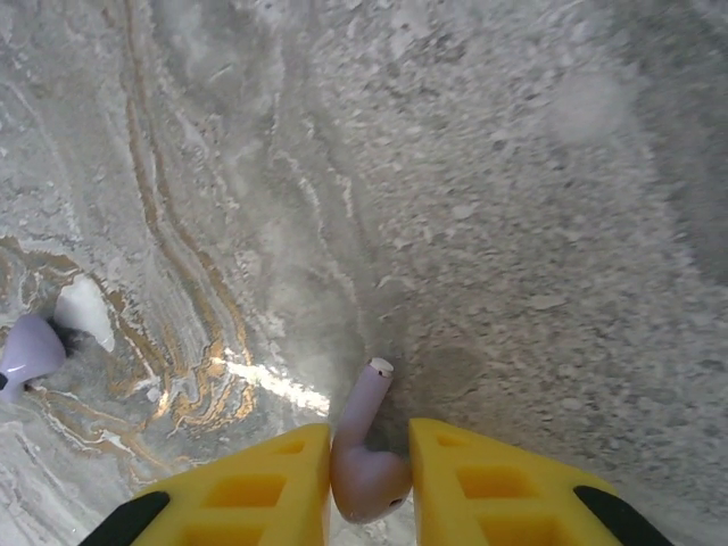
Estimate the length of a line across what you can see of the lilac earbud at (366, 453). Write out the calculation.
Physical size ~ 2.6 cm
Edge pixels: (354, 385), (378, 517)
Size in pixels = sqrt((378 - 354)**2 + (517 - 385)**2) = 134 px
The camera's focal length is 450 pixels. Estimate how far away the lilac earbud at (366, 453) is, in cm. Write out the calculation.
Depth = focal length * physical size / size in pixels = 450 * 2.6 / 134 = 8.7 cm
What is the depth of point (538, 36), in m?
0.076
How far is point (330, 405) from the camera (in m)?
0.101
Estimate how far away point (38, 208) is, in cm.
11.8
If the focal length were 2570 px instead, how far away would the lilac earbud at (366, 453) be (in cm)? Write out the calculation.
Depth = focal length * physical size / size in pixels = 2570 * 2.6 / 134 = 49.9 cm
